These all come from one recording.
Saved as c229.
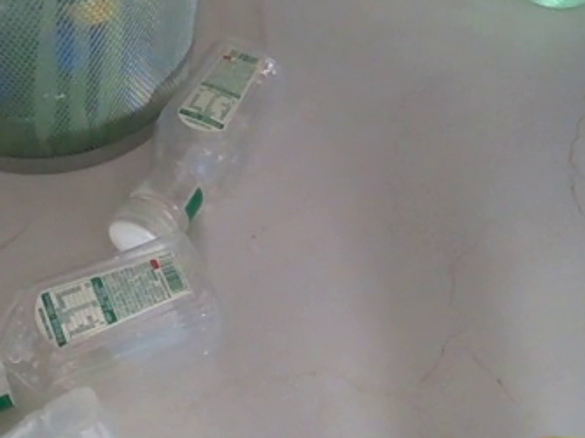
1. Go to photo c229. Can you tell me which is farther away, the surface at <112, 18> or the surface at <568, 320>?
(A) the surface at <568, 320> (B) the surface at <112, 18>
A
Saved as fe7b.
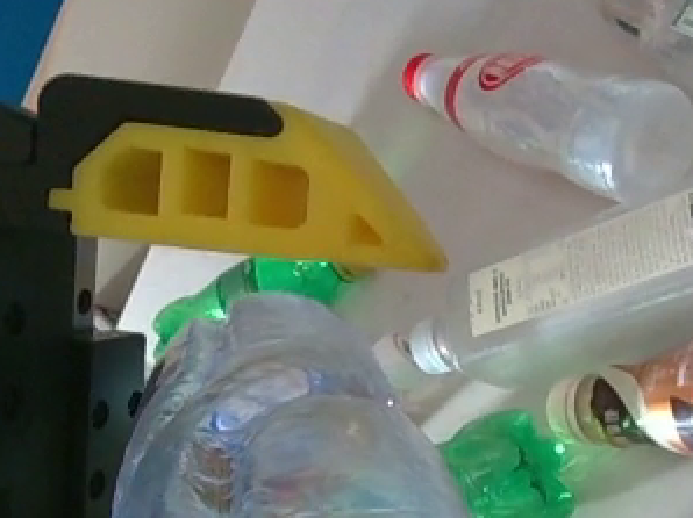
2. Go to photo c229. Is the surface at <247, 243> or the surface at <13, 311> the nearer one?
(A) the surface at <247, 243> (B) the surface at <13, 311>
B
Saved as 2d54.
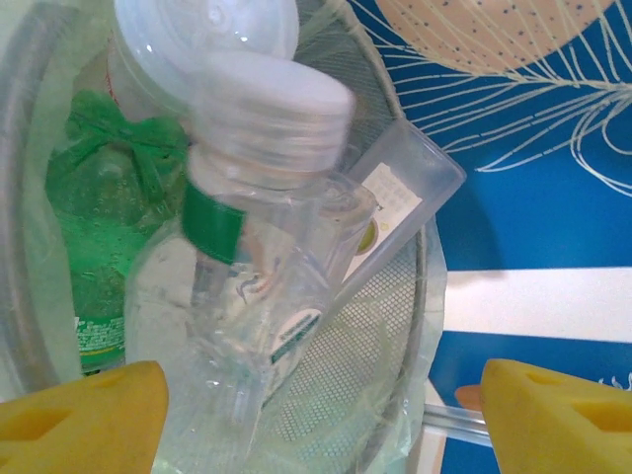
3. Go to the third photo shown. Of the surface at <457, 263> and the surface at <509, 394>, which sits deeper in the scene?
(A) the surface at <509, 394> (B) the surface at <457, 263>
B
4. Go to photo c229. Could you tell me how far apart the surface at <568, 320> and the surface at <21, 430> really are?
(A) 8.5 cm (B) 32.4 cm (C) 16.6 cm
B
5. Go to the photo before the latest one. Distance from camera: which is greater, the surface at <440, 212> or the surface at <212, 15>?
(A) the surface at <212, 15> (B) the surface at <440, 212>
A
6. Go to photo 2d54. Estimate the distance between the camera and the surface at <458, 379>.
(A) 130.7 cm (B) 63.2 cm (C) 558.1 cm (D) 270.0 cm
B
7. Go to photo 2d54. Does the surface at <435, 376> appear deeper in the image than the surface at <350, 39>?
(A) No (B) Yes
B
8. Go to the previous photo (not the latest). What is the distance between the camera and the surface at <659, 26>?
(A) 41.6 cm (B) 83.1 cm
A
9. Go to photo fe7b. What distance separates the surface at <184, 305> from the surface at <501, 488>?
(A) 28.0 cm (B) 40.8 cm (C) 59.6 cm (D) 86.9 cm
A
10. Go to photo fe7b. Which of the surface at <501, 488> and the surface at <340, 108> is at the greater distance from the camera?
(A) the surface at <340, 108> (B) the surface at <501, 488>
A
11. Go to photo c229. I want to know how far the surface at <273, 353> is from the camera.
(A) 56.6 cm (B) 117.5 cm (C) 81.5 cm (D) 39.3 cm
D
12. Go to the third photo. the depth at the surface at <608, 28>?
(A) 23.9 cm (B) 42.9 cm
A
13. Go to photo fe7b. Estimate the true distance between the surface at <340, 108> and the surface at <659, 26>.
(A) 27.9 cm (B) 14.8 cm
A
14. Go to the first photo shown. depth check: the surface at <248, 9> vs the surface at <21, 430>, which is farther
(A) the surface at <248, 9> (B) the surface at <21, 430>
A
